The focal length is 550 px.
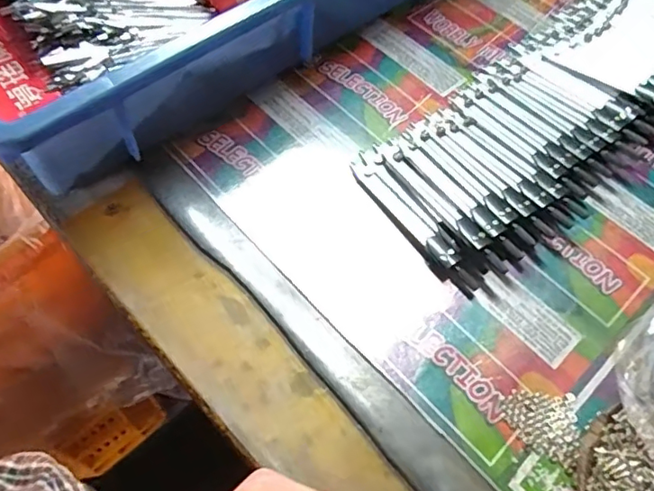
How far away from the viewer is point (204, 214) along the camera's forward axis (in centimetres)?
34.2

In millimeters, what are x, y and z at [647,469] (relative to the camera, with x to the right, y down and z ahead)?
(148, 103, 263)

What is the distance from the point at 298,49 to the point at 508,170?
0.172 m

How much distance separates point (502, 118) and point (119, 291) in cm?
27.9

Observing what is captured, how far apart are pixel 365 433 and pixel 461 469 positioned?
5.0cm

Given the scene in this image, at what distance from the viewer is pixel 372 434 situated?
0.931 ft

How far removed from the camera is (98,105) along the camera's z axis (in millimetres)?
290

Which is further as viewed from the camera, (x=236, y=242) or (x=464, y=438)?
(x=236, y=242)

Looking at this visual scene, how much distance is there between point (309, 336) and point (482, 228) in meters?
0.122

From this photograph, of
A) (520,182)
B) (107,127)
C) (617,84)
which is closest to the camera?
(107,127)

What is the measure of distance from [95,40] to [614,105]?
14.46 inches

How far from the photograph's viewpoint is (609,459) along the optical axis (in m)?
0.271

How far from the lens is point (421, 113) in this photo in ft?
1.323

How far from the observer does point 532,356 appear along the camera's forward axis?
0.315m

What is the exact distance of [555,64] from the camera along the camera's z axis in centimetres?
41.7

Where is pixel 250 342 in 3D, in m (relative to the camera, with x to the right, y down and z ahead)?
(-0.043, 0.053, 0.306)

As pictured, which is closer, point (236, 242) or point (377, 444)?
point (377, 444)

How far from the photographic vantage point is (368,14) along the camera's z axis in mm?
433

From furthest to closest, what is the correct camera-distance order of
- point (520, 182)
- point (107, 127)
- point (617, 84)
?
1. point (617, 84)
2. point (520, 182)
3. point (107, 127)

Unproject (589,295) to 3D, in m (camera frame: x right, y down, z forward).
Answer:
(0.158, 0.029, 0.338)

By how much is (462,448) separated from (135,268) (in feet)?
0.675

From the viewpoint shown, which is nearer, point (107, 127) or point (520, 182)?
point (107, 127)

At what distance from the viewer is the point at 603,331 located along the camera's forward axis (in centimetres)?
32.5
